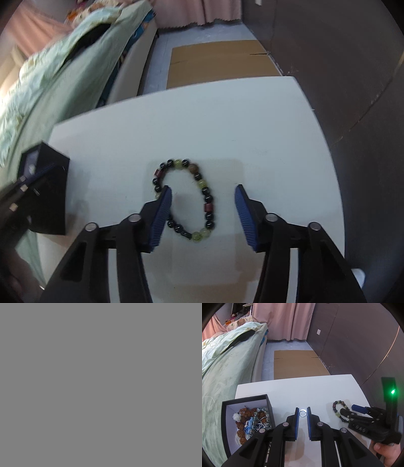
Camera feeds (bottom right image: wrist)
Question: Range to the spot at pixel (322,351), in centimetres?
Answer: Somewhere near 105.4 cm.

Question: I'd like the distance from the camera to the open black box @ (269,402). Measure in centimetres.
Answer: Estimated at 12.5 cm.

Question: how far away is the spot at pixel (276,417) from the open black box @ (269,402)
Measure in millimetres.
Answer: Approximately 52 mm.

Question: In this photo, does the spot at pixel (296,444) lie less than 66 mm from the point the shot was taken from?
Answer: No.

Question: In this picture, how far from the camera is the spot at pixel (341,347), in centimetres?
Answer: About 69.3 cm.

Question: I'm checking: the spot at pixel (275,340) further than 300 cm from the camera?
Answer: No.

